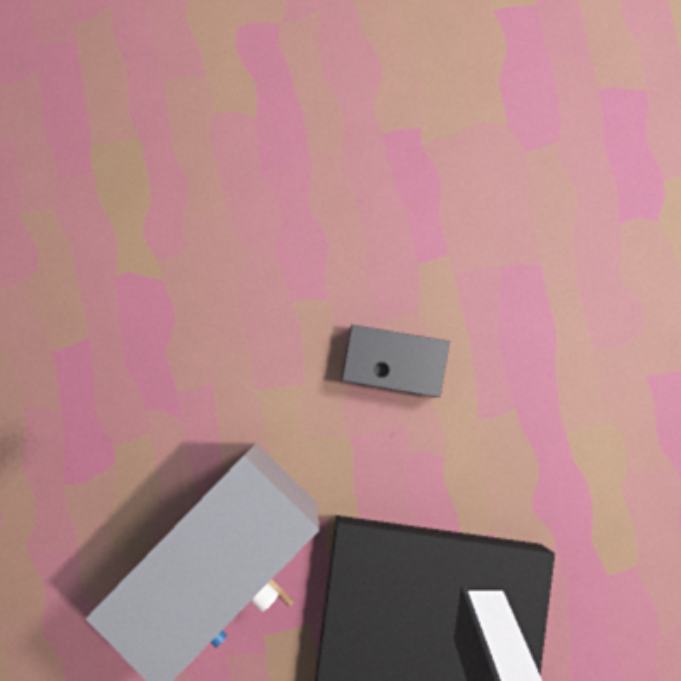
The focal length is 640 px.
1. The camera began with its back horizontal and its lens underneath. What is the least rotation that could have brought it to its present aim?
5 degrees
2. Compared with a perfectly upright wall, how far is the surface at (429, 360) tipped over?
90 degrees
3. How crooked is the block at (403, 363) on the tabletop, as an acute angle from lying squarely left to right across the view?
10 degrees
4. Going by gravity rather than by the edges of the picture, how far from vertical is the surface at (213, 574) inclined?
90 degrees
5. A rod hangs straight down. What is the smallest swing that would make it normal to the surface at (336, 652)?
0 degrees
